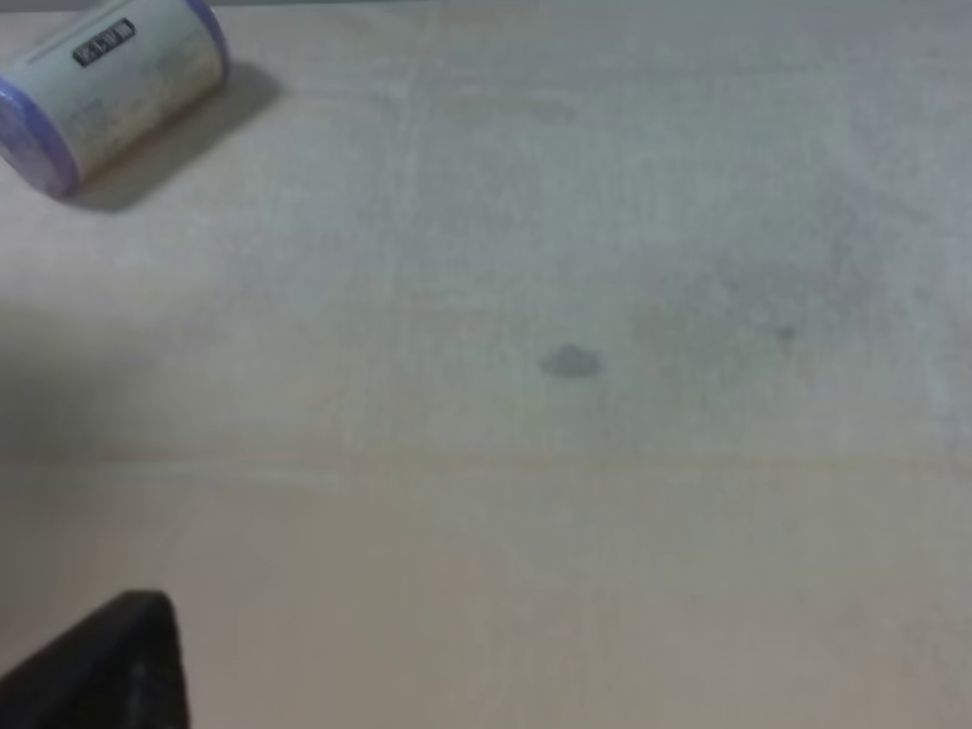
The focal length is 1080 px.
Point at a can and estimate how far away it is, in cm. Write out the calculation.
Position in the image: (100, 76)
Edge pixels: (0, 153), (204, 5)
Apparent span = sqrt((204 - 0)**2 + (153 - 5)**2) = 252 px
True span ~ 12.7 cm
Depth = focal length * true span / apparent span = 1080 * 12.7 / 252 = 54.4 cm
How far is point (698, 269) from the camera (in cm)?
51.1
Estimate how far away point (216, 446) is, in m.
0.45
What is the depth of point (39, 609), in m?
0.40
